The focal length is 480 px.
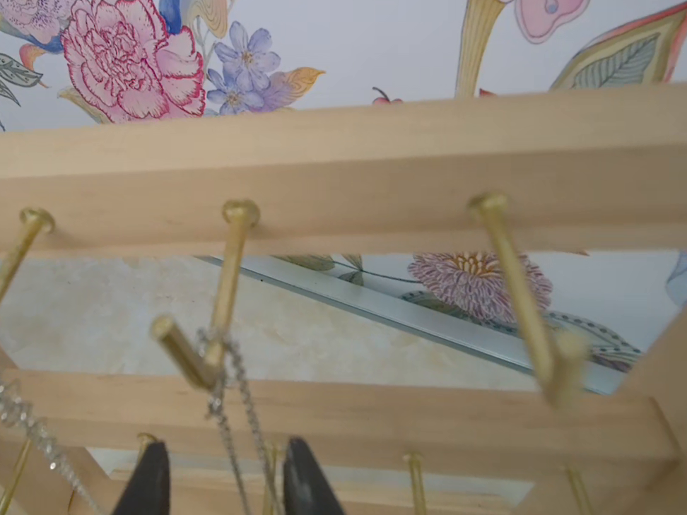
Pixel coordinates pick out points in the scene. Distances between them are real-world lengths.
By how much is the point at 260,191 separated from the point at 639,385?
126 millimetres

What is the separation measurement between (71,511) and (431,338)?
0.877 feet

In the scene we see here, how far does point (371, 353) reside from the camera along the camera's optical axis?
36.1 cm

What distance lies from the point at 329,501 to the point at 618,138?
0.066 metres

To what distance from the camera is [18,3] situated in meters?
0.340

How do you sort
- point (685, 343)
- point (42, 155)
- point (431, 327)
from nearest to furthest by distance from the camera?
point (42, 155) → point (685, 343) → point (431, 327)

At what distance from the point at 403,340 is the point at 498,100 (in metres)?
0.298

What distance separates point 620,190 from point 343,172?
0.040m

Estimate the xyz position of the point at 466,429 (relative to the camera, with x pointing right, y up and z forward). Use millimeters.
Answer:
(30, -42, 145)

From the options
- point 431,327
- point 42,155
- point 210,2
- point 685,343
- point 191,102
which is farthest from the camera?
point 431,327

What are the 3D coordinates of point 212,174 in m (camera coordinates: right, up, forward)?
(-0.022, 0.013, 0.074)

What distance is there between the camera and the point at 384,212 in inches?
3.23

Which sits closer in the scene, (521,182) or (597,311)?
(521,182)

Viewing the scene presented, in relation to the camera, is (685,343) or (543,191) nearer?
(543,191)

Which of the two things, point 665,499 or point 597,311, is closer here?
point 665,499

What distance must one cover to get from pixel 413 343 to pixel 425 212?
0.293 meters

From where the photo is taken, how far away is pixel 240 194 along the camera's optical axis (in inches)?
3.06

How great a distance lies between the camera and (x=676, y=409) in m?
0.147

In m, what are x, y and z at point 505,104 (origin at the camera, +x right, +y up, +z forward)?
(0.024, 0.023, 0.082)

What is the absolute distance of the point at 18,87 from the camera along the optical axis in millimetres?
416

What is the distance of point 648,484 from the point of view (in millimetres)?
157

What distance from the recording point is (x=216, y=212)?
0.080 m

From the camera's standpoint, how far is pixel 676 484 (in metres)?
0.150
